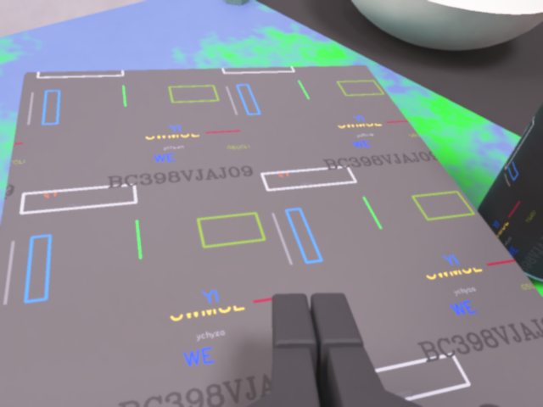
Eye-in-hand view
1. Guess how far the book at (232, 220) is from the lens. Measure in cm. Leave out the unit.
16.6
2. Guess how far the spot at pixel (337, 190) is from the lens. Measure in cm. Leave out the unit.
18.5
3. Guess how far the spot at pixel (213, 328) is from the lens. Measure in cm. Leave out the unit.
13.6
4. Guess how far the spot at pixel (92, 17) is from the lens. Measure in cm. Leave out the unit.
31.2
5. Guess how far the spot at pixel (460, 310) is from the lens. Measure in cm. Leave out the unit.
15.1
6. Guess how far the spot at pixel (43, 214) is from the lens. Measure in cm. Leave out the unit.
15.7
